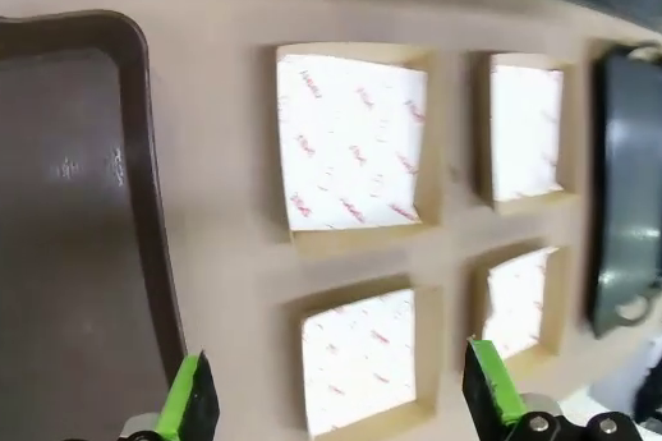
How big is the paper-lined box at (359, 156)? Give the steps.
True size ≈ 15.4 cm
Opposite edges: (359, 44), (359, 247)
Apparent size = 247 - 44 = 203 px
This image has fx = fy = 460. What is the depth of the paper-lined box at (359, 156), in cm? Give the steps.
Distance from the camera = focal length × true size / apparent size = 460 × 15.4 / 203 = 34.9 cm
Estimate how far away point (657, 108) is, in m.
0.58
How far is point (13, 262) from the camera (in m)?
0.25
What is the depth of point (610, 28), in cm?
49.7
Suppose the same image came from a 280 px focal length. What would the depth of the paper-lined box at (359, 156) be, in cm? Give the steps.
Distance from the camera = focal length × true size / apparent size = 280 × 15.4 / 203 = 21.2 cm
